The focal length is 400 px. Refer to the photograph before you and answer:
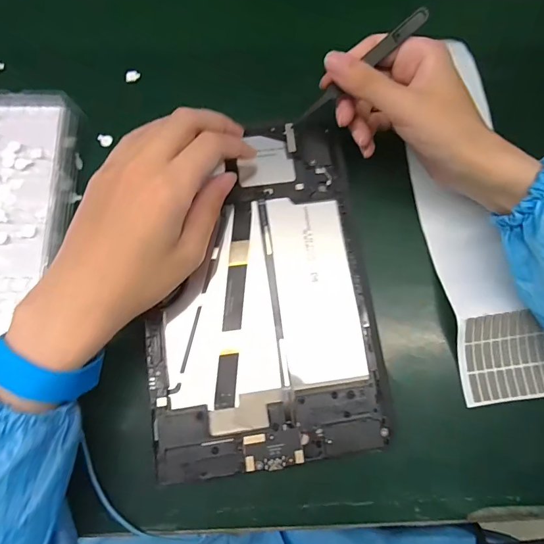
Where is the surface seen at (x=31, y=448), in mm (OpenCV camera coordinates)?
(-126, 93, 214)

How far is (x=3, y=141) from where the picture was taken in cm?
31.0

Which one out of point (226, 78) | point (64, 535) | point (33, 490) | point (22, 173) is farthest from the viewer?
point (226, 78)

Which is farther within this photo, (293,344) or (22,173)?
(22,173)

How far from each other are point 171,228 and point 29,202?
14.1cm

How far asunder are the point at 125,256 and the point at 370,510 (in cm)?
23.1

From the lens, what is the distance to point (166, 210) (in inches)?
8.75

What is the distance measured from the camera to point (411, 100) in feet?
0.840

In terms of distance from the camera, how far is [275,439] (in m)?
0.253

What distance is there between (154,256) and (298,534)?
0.257m

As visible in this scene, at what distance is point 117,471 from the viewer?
283 millimetres

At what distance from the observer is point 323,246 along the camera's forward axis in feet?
0.947

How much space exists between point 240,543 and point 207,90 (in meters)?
0.782

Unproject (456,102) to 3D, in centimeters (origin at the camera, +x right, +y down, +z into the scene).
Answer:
(12.0, -11.0, 25.3)

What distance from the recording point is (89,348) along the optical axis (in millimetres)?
225

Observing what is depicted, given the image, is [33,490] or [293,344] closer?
[33,490]

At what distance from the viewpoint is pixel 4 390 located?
212 mm

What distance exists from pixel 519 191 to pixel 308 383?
7.33 inches

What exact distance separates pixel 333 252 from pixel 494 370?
5.80 inches

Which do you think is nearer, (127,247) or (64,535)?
(127,247)

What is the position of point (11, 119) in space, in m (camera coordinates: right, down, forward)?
(-0.201, -0.118, 0.314)

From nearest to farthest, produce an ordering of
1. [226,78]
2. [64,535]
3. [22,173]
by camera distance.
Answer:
[64,535] < [22,173] < [226,78]

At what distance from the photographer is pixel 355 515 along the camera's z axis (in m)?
0.270
